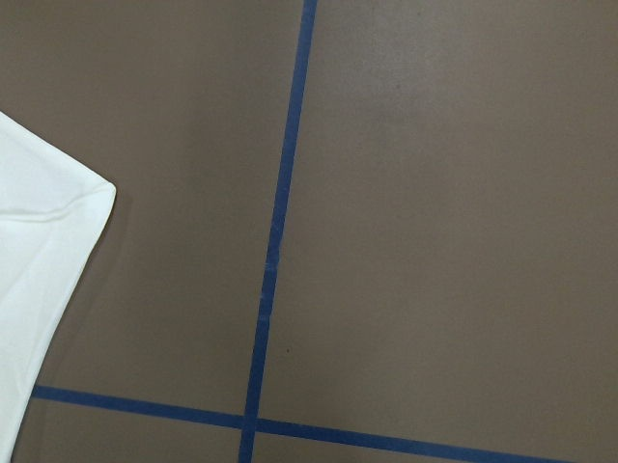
Checking: how far is the point at (262,55) from my camera right now? Roughly is fine. Tell me briefly. Approximately 34 cm.
What's the z-distance of the point at (567,24) from the camera? Roughly is fine. Tell me briefly. 34 cm from the camera.
Estimate how far from the lens the point at (548,28) is. Roughly is fine. Tell me briefly. Estimated at 34 cm.
Depth to the point at (487,269), please. Roughly is fine. Tell me briefly. Maybe 33 cm.
